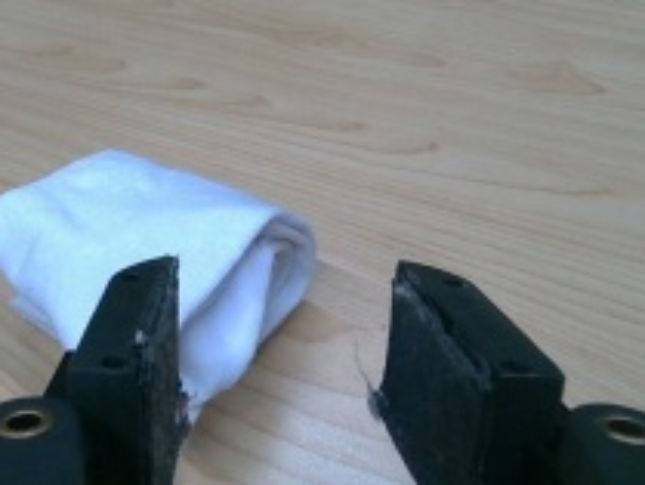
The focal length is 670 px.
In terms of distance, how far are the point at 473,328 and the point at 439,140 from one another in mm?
216

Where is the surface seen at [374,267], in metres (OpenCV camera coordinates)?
(0.017, 0.009, 0.234)

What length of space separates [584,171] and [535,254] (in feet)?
0.159

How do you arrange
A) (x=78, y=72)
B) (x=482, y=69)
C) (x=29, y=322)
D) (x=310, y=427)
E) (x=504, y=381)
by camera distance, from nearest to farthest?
(x=504, y=381)
(x=310, y=427)
(x=29, y=322)
(x=482, y=69)
(x=78, y=72)

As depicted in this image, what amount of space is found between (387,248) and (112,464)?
0.594 ft

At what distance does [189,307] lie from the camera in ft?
0.555

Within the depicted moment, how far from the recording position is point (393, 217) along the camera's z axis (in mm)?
251

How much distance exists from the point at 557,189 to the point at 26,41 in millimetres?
292

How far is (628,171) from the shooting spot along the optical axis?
0.862 ft

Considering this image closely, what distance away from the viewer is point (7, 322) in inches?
8.78

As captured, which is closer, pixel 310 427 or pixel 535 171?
pixel 310 427

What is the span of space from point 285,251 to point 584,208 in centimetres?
11.4

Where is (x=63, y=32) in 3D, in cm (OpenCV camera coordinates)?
(-14.8, -12.0, 37.5)

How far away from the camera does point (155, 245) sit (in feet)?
0.593

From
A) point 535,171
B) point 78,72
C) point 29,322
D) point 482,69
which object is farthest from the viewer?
point 78,72

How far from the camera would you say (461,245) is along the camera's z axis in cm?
24.0

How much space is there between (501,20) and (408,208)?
0.143m

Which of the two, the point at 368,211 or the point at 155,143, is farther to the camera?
the point at 155,143

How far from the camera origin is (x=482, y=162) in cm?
27.1

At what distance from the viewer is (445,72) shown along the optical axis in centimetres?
31.8

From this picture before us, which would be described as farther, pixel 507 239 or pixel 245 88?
pixel 245 88

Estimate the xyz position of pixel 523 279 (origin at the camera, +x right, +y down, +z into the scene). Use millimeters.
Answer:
(64, 13, 228)

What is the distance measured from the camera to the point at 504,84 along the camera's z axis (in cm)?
30.7
